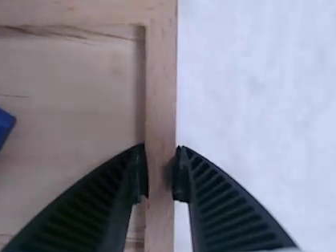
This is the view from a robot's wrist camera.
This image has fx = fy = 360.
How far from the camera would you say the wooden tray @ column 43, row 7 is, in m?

It's about 0.124 m away.

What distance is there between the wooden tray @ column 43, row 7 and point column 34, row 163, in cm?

Roughly 6.1 cm.

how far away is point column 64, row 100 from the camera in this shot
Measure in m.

0.140 m from the camera.

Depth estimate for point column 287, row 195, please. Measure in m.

I'd estimate 0.160 m.

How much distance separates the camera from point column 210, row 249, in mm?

I'd estimate 85 mm.

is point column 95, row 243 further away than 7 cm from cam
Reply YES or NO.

YES

